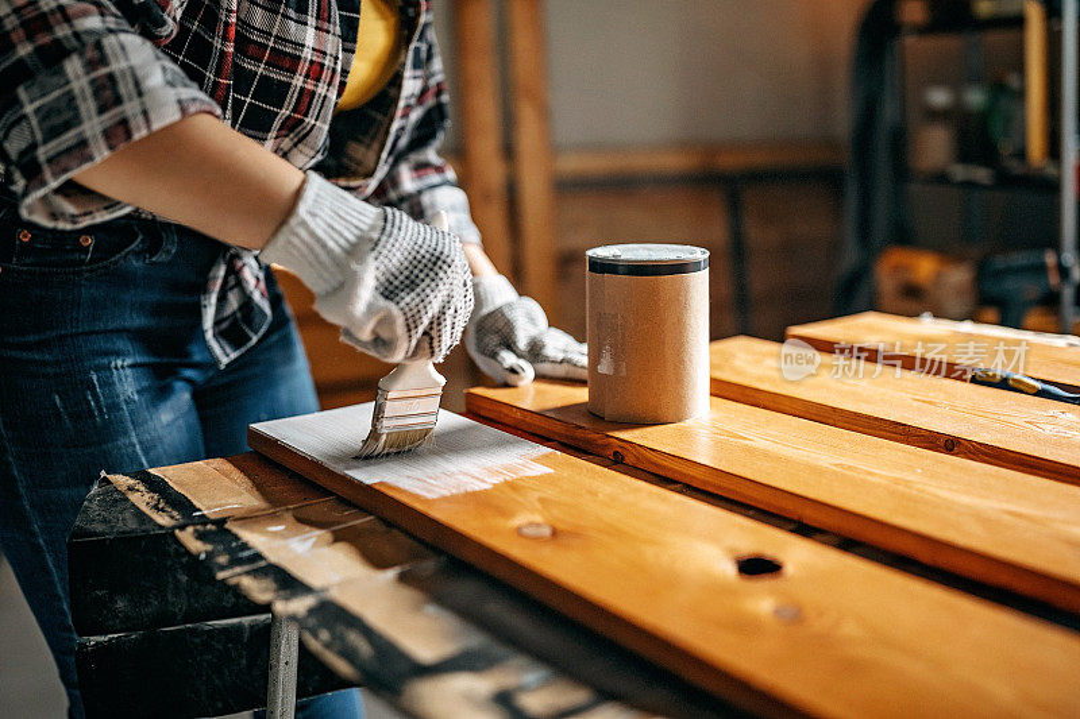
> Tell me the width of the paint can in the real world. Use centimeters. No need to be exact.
about 10 cm
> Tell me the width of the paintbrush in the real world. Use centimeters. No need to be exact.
about 5 cm
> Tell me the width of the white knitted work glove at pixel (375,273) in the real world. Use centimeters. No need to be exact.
about 9 cm
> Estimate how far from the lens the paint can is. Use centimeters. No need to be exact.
about 124 cm
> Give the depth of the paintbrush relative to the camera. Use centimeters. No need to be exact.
about 118 cm
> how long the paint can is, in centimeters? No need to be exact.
about 14 cm
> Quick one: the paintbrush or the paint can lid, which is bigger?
the paintbrush
